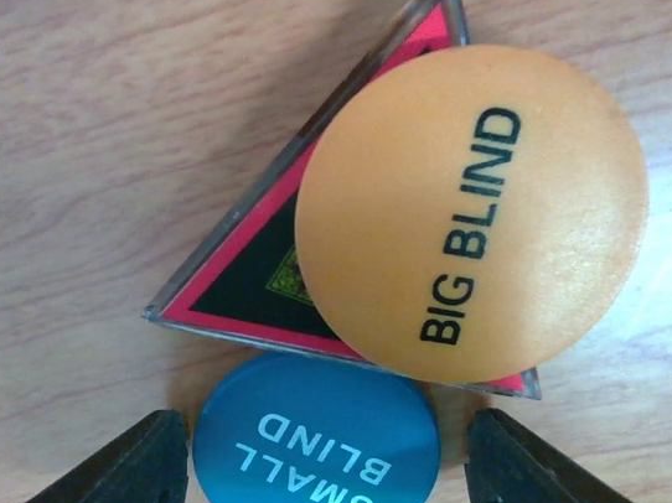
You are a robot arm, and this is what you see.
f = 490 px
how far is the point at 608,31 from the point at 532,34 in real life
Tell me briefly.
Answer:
The point at 532,34 and the point at 608,31 sit about 0.4 inches from each other.
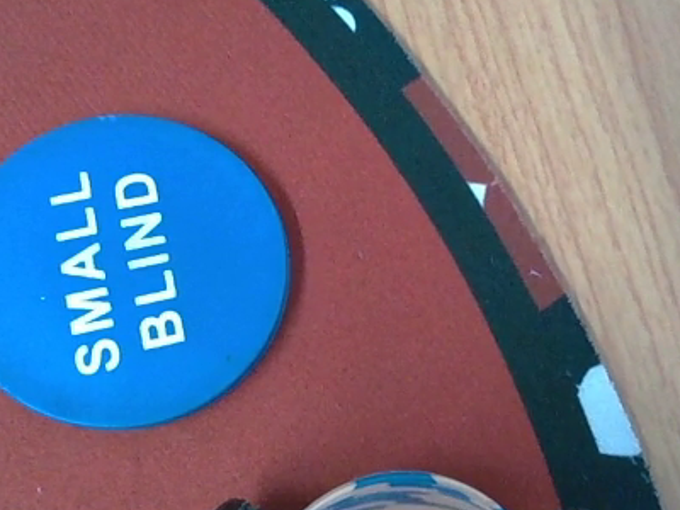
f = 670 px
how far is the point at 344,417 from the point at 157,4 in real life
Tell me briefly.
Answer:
The point at 157,4 and the point at 344,417 sit about 3.0 inches from each other.
